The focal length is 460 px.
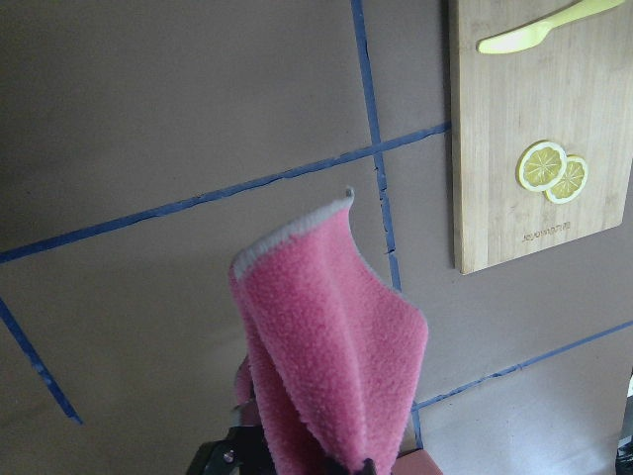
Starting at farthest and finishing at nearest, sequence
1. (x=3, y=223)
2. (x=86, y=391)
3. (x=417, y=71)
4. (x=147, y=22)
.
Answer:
1. (x=86, y=391)
2. (x=417, y=71)
3. (x=3, y=223)
4. (x=147, y=22)

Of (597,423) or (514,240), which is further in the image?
(597,423)

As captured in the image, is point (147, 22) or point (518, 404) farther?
point (518, 404)

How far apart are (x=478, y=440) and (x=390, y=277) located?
1.234 ft

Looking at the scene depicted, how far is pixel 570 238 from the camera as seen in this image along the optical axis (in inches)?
23.32

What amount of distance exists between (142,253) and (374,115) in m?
0.27

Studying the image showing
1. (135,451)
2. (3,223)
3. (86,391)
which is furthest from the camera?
(135,451)

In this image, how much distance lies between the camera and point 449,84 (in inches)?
18.56

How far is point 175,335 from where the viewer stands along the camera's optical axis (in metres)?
0.50

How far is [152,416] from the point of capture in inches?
21.15

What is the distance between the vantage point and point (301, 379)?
149 mm

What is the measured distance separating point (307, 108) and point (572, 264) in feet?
1.44

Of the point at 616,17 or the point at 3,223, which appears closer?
the point at 3,223

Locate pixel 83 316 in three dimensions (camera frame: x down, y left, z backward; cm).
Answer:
(7.6, 23.5, -46.3)

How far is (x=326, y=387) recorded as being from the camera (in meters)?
0.15

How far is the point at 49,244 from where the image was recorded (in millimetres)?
425

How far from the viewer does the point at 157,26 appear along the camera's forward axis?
1.239 ft

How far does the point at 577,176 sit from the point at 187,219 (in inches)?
17.76

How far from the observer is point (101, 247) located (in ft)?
1.44

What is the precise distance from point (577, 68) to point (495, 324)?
13.19 inches

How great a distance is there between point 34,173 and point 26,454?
1.074 feet

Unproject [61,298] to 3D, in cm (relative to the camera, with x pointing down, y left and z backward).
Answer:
(5.7, 24.9, -44.8)

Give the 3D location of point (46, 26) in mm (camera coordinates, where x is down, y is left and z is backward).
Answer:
(-167, 210, -356)
